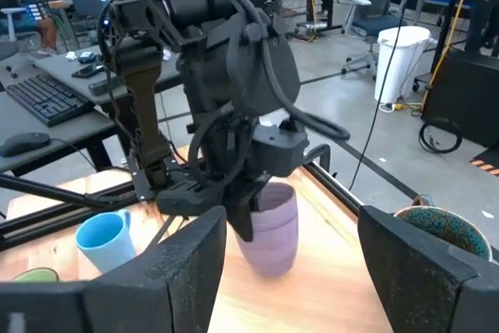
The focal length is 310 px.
> Need the left-right offset of the ribbed lilac mug near (270, 253) wrt the fingertips. [centimeters] Leave out the unit. Use signs: + is left.
0.6
> Test item: indicate whether the teal mug near (432, 219) is located left or right of the gripper.
right
> I'm aiming for the light wooden board near (320, 300): left or right from here?
right
> How much more must the gripper move forward for its fingers to be level with the ribbed lilac mug near (270, 253) in centimeters? Leave out the unit.
21.8
